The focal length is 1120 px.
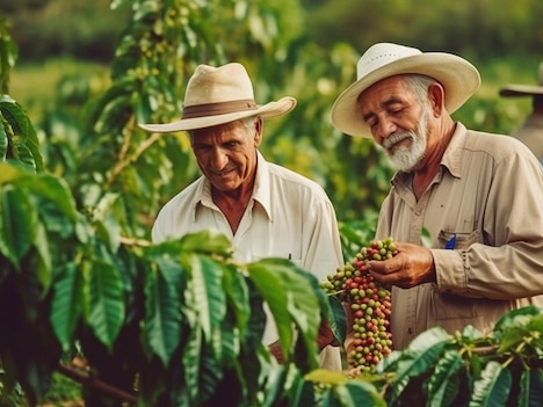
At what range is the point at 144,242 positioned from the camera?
2.46m

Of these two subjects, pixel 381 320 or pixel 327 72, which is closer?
pixel 381 320

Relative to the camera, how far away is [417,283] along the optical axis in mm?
3061

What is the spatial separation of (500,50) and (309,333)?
18116 millimetres

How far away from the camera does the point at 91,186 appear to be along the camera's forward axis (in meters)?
5.43

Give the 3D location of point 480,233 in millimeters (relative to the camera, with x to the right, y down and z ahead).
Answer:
(600, 86, 3219)

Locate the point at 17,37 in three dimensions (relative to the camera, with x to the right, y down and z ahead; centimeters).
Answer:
(-482, -315, 2134)

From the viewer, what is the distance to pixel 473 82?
3585 millimetres

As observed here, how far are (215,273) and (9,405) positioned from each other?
111 cm

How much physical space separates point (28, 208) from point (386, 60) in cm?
153

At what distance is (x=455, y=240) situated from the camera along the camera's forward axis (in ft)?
10.6

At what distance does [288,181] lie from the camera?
346 cm

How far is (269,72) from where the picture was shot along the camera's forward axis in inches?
313

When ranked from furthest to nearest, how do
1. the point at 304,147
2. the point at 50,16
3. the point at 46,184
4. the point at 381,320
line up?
the point at 50,16 → the point at 304,147 → the point at 381,320 → the point at 46,184

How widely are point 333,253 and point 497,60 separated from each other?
15881 millimetres

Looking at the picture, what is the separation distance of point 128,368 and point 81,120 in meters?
3.87

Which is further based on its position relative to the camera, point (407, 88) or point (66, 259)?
point (407, 88)

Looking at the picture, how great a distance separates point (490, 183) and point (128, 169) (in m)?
2.84

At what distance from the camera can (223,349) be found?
2.35 m

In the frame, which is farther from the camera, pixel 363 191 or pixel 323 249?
pixel 363 191

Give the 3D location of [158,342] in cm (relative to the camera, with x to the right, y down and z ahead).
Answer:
(-23, 28, 228)

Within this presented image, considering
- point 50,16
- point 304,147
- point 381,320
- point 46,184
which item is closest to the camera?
point 46,184

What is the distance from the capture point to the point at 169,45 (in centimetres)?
594
